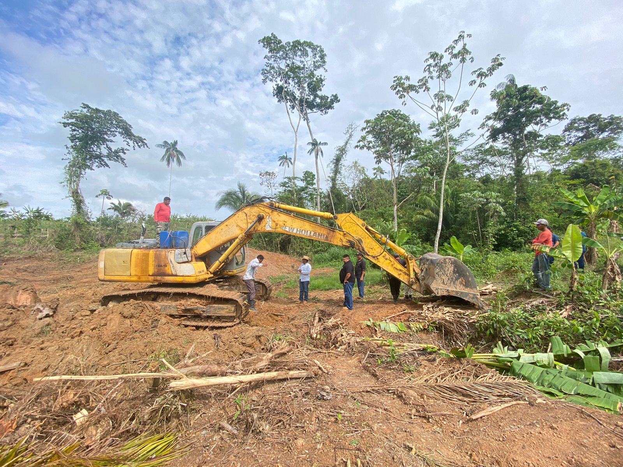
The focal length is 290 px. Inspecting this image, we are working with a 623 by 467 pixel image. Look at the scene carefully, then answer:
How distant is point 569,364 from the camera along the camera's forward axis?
371 cm

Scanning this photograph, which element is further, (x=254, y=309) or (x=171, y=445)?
(x=254, y=309)

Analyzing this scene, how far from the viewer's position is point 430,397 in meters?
3.08

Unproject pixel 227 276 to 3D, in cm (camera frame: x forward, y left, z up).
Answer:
(766, 225, -116)

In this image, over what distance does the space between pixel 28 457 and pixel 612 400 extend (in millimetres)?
5131

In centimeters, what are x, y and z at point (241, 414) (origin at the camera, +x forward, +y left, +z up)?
(289, 70, -183)

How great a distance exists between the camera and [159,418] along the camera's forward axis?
2854 mm

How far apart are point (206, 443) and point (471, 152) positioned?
85.8 feet

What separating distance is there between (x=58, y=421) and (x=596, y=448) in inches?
179

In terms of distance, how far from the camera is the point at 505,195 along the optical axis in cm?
1706

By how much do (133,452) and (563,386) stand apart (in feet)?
14.0

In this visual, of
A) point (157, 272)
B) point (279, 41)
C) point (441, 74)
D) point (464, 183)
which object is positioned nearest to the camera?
point (157, 272)

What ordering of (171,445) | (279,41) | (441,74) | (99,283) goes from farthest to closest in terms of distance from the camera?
(279,41)
(441,74)
(99,283)
(171,445)

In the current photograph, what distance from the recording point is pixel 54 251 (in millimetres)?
17047

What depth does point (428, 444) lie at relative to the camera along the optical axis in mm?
2412

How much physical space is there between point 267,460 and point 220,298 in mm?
4360

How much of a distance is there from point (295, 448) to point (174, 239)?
589cm

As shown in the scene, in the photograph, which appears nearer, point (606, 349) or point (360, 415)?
point (360, 415)

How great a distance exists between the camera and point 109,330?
17.9 ft

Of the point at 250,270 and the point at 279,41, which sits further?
the point at 279,41

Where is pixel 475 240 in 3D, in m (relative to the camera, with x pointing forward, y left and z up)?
(16.09, -9.22, -0.40)

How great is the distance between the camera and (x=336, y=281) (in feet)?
37.5

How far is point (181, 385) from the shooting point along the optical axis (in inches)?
112
